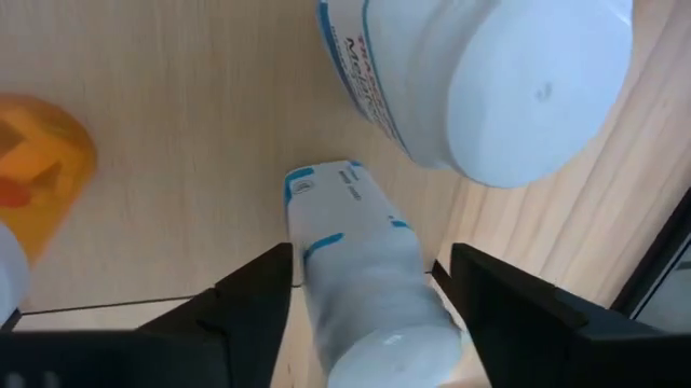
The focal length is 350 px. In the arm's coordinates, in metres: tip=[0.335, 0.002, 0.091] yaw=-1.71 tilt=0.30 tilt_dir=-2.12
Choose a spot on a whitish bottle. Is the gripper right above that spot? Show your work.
Whitish bottle: pixel (356, 259)
Spot straight below the gripper: (378, 255)
Gap right in the picture ≈ -0.010 m
Gap up in the picture ≈ 0.007 m
Picture right, in the arm's axes = (cos(yaw), sin(yaw)) = (cos(-1.71), sin(-1.71)) = (-0.139, -0.990)
Picture up, in the arm's axes = (-sin(yaw), cos(yaw)) = (0.990, -0.139)
Move = gap right * picture right + gap up * picture up = -0.010 * (-0.139, -0.990) + 0.007 * (0.990, -0.139) = (0.008, 0.009) m
New position = tip + move = (0.335, 0.002) + (0.008, 0.009) = (0.343, 0.011) m
Distance to move = sqrt(0.008^2 + 0.009^2) = 0.012 m
Lined up (within 0.02 m)? 0.012 < 0.02, so yes
